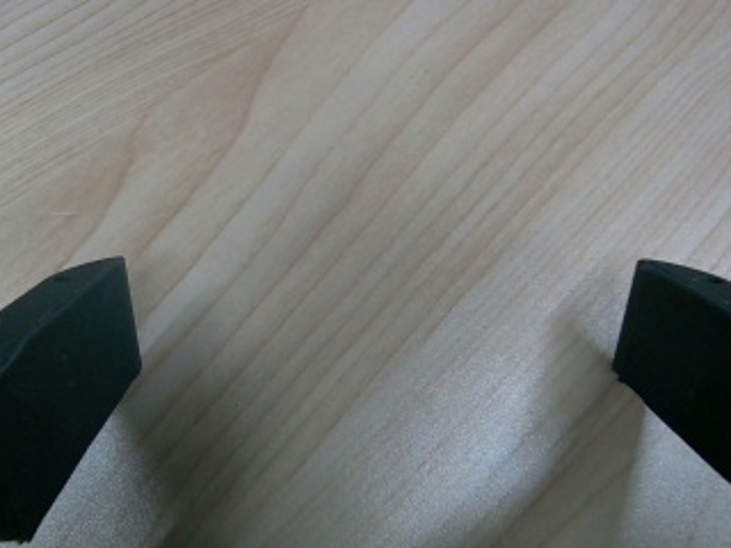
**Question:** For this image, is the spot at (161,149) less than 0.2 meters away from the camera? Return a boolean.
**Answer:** True

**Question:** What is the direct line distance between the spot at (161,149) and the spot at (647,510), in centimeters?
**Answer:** I'd say 14.4 centimeters.

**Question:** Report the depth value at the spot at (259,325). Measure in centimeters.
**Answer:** The spot at (259,325) sits about 11.4 centimeters away.

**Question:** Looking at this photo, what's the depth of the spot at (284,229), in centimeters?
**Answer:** That's 12.6 centimeters.

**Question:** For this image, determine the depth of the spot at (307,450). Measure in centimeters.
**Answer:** Somewhere near 10.3 centimeters.

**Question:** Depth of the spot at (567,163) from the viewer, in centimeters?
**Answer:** Its depth is about 13.9 centimeters.

